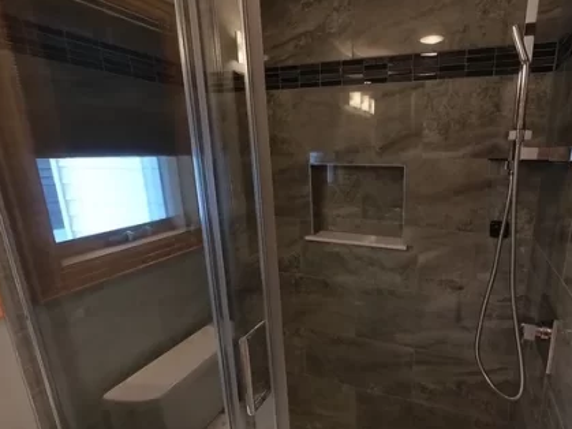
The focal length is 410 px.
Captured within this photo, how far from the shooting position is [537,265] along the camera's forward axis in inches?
52.2

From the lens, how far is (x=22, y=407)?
1365mm

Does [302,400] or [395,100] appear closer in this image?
[395,100]

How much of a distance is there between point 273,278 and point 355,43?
111 centimetres

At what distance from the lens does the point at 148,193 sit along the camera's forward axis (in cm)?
151

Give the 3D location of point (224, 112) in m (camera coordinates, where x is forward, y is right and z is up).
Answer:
(0.91, -0.10, 0.21)

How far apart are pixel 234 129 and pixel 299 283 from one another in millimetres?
1181

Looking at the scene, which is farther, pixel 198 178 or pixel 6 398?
pixel 6 398

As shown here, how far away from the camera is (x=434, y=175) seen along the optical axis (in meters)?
1.54

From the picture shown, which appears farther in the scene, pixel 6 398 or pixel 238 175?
pixel 6 398

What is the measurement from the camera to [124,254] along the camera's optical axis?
60.8 inches

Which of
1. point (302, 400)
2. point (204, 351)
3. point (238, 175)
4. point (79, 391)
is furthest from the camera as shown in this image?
point (302, 400)

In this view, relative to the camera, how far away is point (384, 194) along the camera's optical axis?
1.77 meters

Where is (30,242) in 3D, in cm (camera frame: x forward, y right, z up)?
(141, -71, -9)

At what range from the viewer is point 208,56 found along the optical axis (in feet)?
2.95

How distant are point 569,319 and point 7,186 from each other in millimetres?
1572

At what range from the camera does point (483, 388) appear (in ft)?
5.26

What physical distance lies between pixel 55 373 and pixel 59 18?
42.5 inches

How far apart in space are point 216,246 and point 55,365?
2.65ft

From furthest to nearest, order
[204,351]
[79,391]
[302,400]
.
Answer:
1. [302,400]
2. [79,391]
3. [204,351]

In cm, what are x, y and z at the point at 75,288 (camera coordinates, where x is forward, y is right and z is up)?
(148, -62, -24)

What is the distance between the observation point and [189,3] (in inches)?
35.4

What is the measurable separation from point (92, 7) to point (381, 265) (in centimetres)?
134
